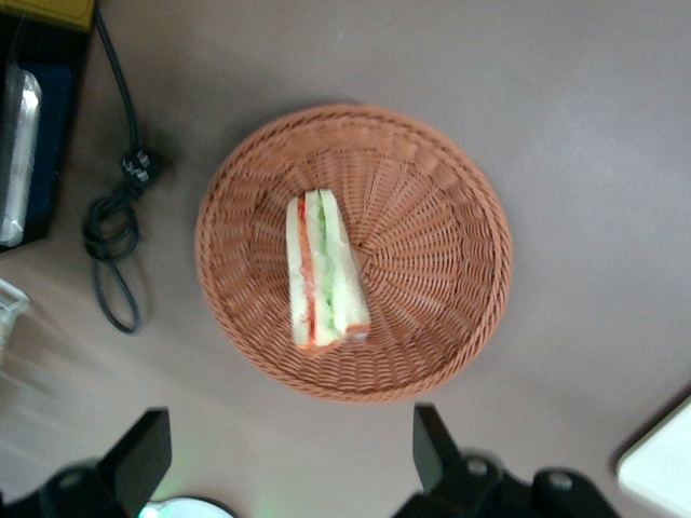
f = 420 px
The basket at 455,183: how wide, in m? I'd say 0.292 m.
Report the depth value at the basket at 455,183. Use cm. 36.6 cm, roughly.
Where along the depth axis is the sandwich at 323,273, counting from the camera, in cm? Looks like 35.4 cm.
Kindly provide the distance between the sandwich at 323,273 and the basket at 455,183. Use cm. Around 13.9 cm.
